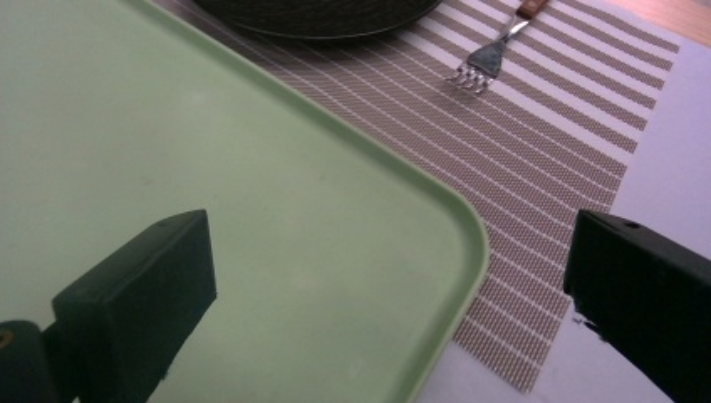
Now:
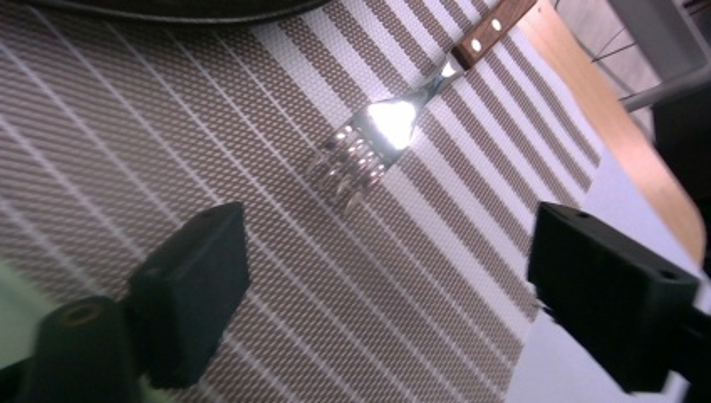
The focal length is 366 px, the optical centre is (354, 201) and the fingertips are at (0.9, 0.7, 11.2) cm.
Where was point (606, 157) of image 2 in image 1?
[687, 44]
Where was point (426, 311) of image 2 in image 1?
[538, 147]
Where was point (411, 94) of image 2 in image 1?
[493, 43]
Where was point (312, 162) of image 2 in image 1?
[447, 86]
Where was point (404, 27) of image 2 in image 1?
[482, 13]
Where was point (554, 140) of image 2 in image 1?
[623, 45]
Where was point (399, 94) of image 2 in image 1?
[486, 45]
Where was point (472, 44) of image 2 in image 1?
[528, 4]
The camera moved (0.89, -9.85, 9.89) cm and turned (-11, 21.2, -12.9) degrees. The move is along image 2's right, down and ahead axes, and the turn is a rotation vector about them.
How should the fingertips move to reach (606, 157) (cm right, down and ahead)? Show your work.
Match in image 1: (687, 44)
Lens distortion: small
With the camera's turn undone = (687, 44) rotated by (11, -21.2, 12.9) degrees = (537, 57)
Shift in y = 57 - 157 = -100 px
Pixels from centre = 57 - 201 = -144 px
Depth = (focal length * move down - pixels from centre * move ahead) / shift = (366 * (-9.85) - (-144) * 9.89) / (-100) = (-3605.1 - (-1424.16)) / (-100) = -2180.94 / (-100) = 21.8 cm
Right of the camera = (x - centre x) * depth / focal length = (606 - 354) * 21.8 / 366 = 15.0 cm
Down from the camera = (y - centre y) * depth / focal length = (157 - 201) * 21.8 / 366 = -2.6 cm
Offset = (right, down, depth) - fingertips = (15.0, -2.6, 21.8) - (0.9, 0.7, 11.2) = (14.1, -3.3, 10.6) cm
Is that point where the fingertips would close? no
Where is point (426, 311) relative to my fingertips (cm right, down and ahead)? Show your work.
Match in image 1: (538, 147)
Lens distortion: small
With the camera's turn undone = (538, 147) rotated by (11, -21.2, 12.9) degrees = (408, 108)
Shift in y = 108 - 311 = -203 px
Pixels from centre = 108 - 201 = -93 px
Depth = (focal length * move down - pixels from centre * move ahead) / shift = (366 * (-9.85) - (-93) * 9.89) / (-203) = (-3605.1 - (-919.77)) / (-203) = -2685.33 / (-203) = 13.2 cm
Right of the camera = (x - centre x) * depth / focal length = (426 - 354) * 13.2 / 366 = 2.6 cm
Down from the camera = (y - centre y) * depth / focal length = (311 - 201) * 13.2 / 366 = 4.0 cm
Offset = (right, down, depth) - fingertips = (2.6, 4.0, 13.2) - (0.9, 0.7, 11.2) = (1.7, 3.3, 2.0) cm
Is that point where the fingertips would close? no
